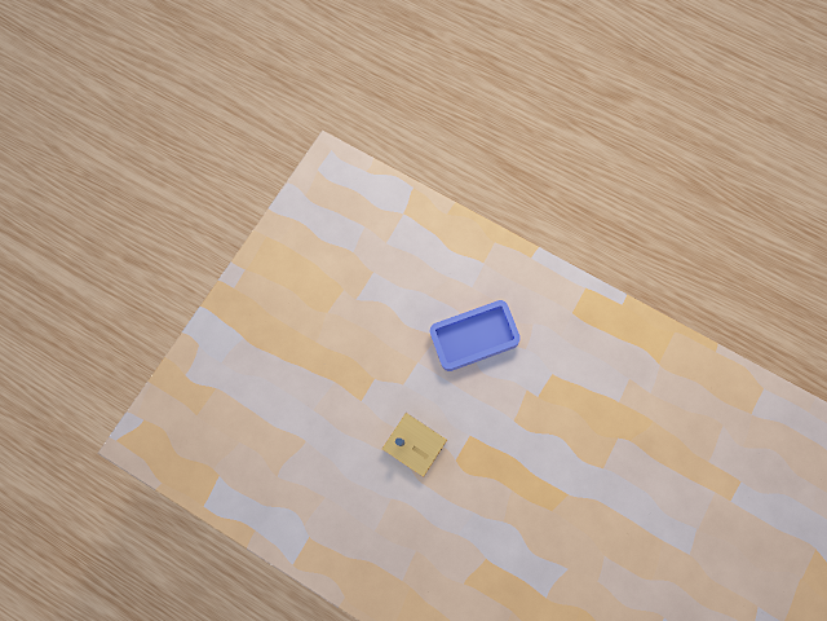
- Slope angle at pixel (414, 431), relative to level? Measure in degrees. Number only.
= 0
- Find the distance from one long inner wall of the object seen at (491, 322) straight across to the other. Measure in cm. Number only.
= 5.0
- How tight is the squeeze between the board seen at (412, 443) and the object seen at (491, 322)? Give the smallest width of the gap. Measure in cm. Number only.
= 7.6
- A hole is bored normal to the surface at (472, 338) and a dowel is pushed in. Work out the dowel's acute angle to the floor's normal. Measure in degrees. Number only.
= 0
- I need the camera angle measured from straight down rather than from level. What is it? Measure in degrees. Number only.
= 15
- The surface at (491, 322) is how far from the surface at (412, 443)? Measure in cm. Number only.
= 19.1
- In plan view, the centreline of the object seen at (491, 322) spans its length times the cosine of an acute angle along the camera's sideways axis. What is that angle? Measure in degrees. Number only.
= 19
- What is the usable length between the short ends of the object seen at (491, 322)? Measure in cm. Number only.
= 9.6
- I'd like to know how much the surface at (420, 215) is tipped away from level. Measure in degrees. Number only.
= 0
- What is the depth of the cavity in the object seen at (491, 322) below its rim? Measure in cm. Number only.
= 1.3
